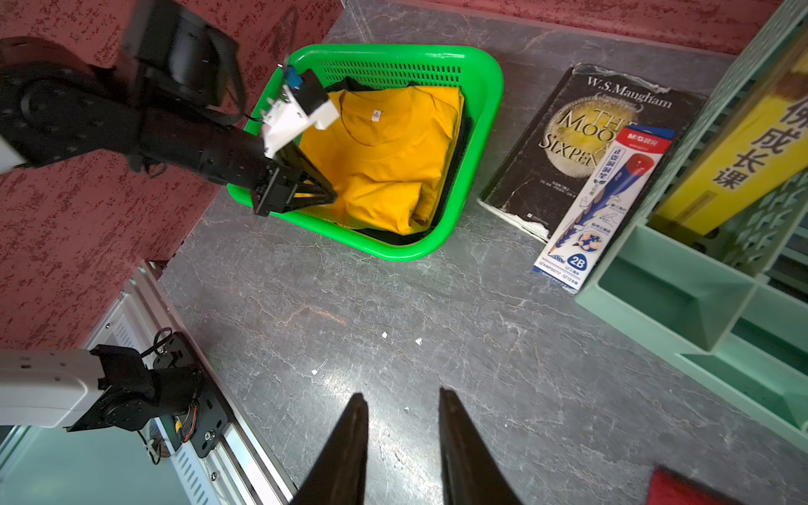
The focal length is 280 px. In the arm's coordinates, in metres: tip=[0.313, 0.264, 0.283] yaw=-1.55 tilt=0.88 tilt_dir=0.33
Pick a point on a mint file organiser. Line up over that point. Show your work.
Mint file organiser: at (700, 285)
Where the gripper would land: (478, 378)
Error right in the picture ≈ 0.203 m
Error up in the picture ≈ 0.078 m
Picture right, in the arm's axes = (cos(yaw), sin(yaw)) = (cos(-1.55), sin(-1.55)) = (0.021, -1.000)
Picture up, in the arm's axes = (-sin(yaw), cos(yaw)) = (1.000, 0.021)
Move = error right × picture right + error up × picture up = 0.203 × (0.021, -1.000) + 0.078 × (1.000, 0.021) = (0.082, -0.201) m
New position = tip + move = (0.313, 0.264) + (0.082, -0.201) = (0.395, 0.063) m
Distance to move = √(0.082² + (-0.201)²) = 0.217 m
Lined up before moving (within 0.02 m)? 0.217 ≥ 0.02, so no
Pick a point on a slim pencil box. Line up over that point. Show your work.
Slim pencil box: at (604, 197)
Where the gripper would land: (478, 378)
Error right in the picture ≈ 0.153 m
Error up in the picture ≈ 0.175 m
Picture right, in the arm's axes = (cos(yaw), sin(yaw)) = (cos(-1.55), sin(-1.55)) = (0.021, -1.000)
Picture up, in the arm's axes = (-sin(yaw), cos(yaw)) = (1.000, 0.021)
Move = error right × picture right + error up × picture up = 0.153 × (0.021, -1.000) + 0.175 × (1.000, 0.021) = (0.178, -0.149) m
New position = tip + move = (0.313, 0.264) + (0.178, -0.149) = (0.491, 0.115) m
Distance to move = √(0.178² + (-0.149)²) = 0.232 m
Lined up before moving (within 0.02 m)? 0.232 ≥ 0.02, so no
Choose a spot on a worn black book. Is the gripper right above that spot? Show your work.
Worn black book: at (581, 130)
Where the gripper would land: (478, 378)
Error right in the picture ≈ 0.153 m
Error up in the picture ≈ 0.273 m
Picture right, in the arm's axes = (cos(yaw), sin(yaw)) = (cos(-1.55), sin(-1.55)) = (0.021, -1.000)
Picture up, in the arm's axes = (-sin(yaw), cos(yaw)) = (1.000, 0.021)
Move = error right × picture right + error up × picture up = 0.153 × (0.021, -1.000) + 0.273 × (1.000, 0.021) = (0.276, -0.147) m
New position = tip + move = (0.313, 0.264) + (0.276, -0.147) = (0.589, 0.117) m
Distance to move = √(0.276² + (-0.147)²) = 0.313 m
Lined up (within 0.02 m)? 0.313 ≥ 0.02, so no
